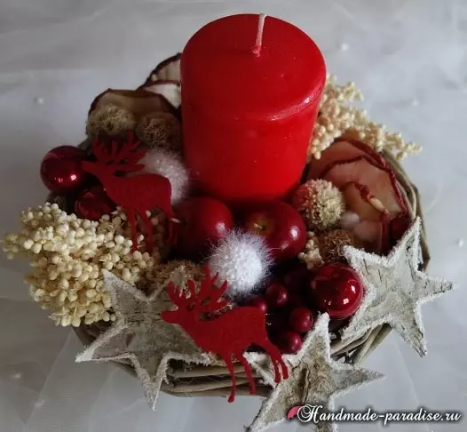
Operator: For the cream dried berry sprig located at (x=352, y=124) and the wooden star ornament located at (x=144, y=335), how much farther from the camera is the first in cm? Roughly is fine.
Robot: Around 7cm
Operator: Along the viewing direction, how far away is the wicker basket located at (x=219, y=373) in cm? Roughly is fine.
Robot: Around 43cm
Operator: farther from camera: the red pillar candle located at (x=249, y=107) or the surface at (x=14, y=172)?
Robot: The surface at (x=14, y=172)
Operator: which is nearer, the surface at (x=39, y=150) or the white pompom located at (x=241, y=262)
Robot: The white pompom located at (x=241, y=262)
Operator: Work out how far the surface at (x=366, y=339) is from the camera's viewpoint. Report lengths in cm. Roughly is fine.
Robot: Around 46cm
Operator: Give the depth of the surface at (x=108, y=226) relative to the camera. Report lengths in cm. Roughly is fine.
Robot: Around 46cm
